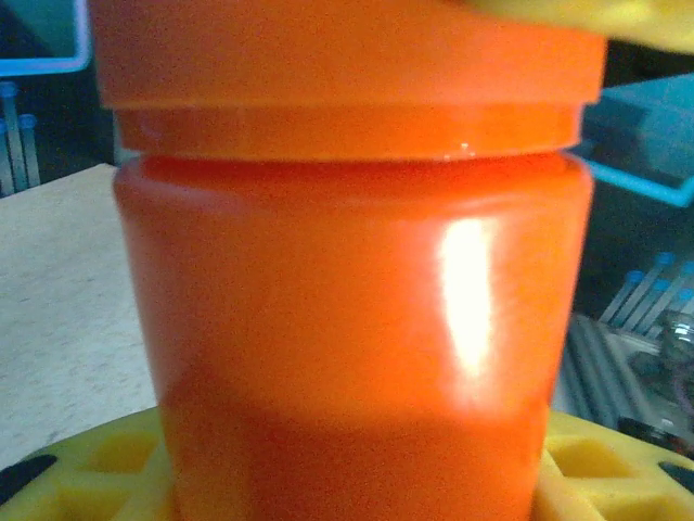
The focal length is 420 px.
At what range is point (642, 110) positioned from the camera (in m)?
0.513

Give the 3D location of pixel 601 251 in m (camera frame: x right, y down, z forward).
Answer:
(0.361, -0.012, 0.594)

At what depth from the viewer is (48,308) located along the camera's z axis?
15.09 inches

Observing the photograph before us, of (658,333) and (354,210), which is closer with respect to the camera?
(354,210)

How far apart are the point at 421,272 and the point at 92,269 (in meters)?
0.489

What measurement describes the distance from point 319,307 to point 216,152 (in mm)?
19

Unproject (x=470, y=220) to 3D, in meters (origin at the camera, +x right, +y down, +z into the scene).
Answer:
(0.012, -0.004, 0.041)

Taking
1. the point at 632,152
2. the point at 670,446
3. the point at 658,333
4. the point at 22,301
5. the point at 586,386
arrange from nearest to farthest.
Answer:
1. the point at 22,301
2. the point at 670,446
3. the point at 586,386
4. the point at 632,152
5. the point at 658,333

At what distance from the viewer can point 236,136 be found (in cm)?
4.1

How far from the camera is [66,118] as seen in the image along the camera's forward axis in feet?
1.835

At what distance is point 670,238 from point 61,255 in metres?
0.755

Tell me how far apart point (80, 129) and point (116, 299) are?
31.7 cm

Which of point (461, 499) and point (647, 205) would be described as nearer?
point (461, 499)

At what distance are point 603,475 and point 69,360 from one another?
1.280ft

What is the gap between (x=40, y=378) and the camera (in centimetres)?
32.4

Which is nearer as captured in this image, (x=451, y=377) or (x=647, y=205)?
(x=451, y=377)

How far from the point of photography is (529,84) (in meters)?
0.041

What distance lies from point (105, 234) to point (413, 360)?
1.791 ft

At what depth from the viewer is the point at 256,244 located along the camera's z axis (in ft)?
0.134

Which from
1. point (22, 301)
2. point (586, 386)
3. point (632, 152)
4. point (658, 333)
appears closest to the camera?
point (22, 301)

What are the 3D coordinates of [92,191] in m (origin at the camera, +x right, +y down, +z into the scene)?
(-0.349, -0.094, 0.575)

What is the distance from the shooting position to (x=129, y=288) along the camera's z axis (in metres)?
0.436

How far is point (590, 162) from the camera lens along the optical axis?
21.67 inches
